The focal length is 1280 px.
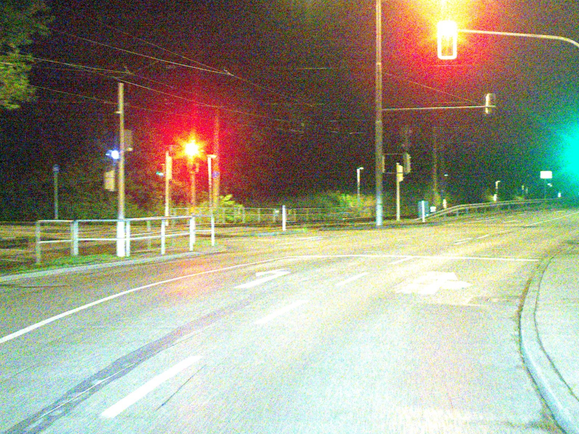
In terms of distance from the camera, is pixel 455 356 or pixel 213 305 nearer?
pixel 455 356

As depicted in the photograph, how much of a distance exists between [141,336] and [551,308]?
220 inches

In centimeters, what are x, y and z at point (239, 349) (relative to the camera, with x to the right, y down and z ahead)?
(-49, 129, 1256)

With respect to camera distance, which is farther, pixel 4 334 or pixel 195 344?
pixel 4 334

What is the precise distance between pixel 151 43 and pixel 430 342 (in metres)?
62.2

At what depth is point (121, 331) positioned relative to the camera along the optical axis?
1408 centimetres

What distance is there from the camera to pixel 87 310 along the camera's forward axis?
55.0ft

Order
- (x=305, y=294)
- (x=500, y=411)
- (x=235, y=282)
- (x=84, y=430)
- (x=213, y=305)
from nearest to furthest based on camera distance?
(x=84, y=430) < (x=500, y=411) < (x=213, y=305) < (x=305, y=294) < (x=235, y=282)

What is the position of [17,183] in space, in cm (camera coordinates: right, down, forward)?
(-1517, -189, 7156)

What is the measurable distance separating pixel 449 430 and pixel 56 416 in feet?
8.81

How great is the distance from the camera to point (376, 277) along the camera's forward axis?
22.7 m

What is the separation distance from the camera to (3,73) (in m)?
46.1

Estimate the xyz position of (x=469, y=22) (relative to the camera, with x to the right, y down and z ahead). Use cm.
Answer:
(496, -535, 3516)

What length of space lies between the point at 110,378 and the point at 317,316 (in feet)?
18.1

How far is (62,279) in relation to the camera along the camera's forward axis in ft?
76.8

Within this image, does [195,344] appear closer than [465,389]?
No

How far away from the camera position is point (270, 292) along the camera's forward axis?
1935cm

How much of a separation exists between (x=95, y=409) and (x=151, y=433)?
1.04 m

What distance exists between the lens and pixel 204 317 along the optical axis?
15.5m

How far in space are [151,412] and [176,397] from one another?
1.88ft

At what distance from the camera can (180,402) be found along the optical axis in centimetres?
951

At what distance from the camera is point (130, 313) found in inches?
637

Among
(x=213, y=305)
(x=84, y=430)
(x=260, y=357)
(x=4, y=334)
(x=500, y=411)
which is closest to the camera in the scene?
(x=84, y=430)
